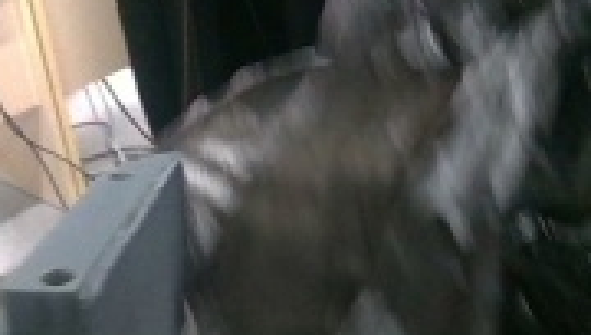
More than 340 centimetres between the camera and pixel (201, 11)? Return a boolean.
false
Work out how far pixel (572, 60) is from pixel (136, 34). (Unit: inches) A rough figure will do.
roughly 57 inches
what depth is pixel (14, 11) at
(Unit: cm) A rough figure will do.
roughly 162 centimetres
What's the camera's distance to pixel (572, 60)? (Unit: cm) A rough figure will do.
roughly 12 centimetres
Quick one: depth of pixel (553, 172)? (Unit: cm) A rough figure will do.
roughly 11 centimetres
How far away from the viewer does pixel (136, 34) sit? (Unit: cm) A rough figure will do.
roughly 151 centimetres
